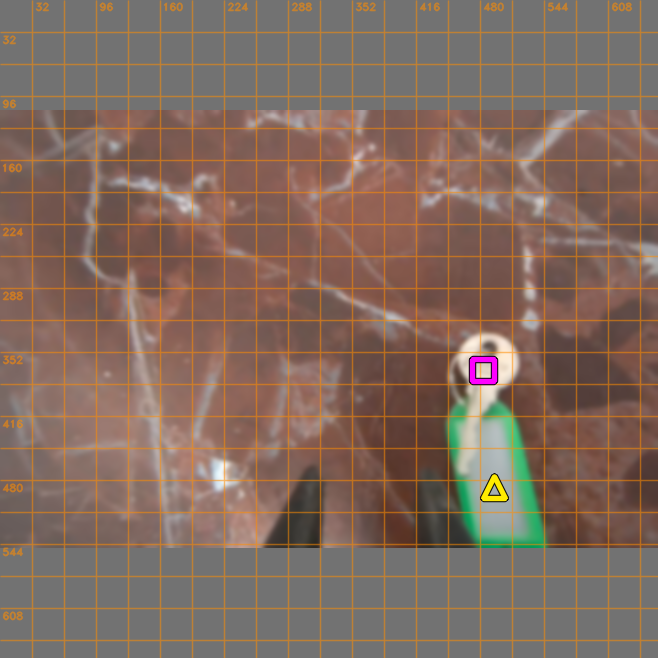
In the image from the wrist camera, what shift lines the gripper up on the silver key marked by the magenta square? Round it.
right: 0.04 metres; up: 0.01 metres
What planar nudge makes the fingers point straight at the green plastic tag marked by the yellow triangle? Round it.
right: 0.04 metres; down: 0.01 metres
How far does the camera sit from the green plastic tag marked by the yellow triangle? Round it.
0.11 metres
